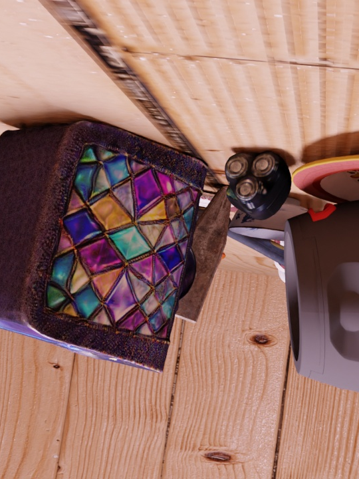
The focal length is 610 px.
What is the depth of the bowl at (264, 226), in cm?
73.5
